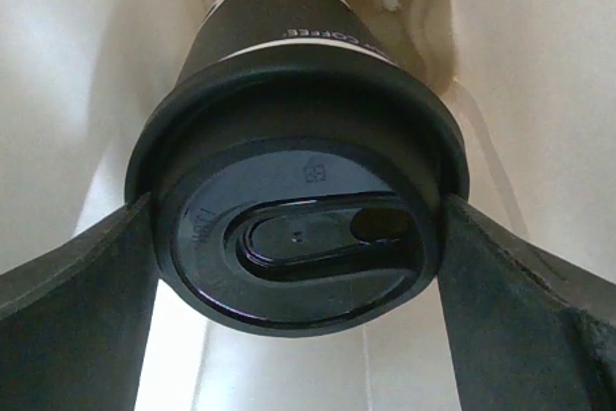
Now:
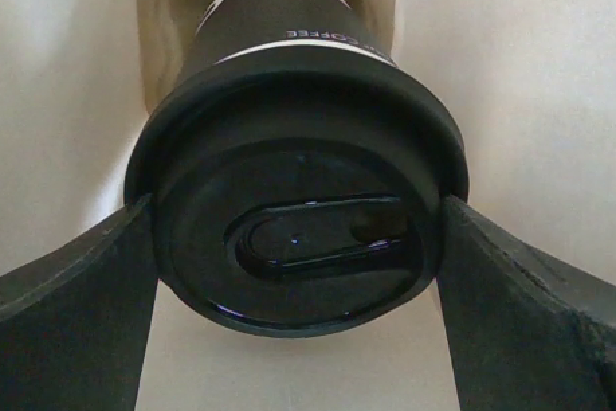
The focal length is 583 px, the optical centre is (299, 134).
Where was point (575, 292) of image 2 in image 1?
on the gripper
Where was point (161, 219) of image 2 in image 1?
on the gripper
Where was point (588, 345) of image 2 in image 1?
on the gripper
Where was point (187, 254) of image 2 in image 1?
moved
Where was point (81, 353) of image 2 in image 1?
on the gripper
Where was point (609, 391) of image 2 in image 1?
on the gripper
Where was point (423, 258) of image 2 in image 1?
on the gripper
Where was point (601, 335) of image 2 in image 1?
on the gripper
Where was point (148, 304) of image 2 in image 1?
on the gripper
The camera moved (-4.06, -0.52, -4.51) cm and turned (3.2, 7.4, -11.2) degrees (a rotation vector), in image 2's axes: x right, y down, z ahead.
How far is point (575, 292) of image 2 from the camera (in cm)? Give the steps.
Same point in image 1: it moves with the camera, so can't triangulate
Estimated depth ≈ 8.4 cm
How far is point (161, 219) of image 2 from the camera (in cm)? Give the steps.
Same point in image 1: it moves with the camera, so can't triangulate
Estimated depth ≈ 13.7 cm
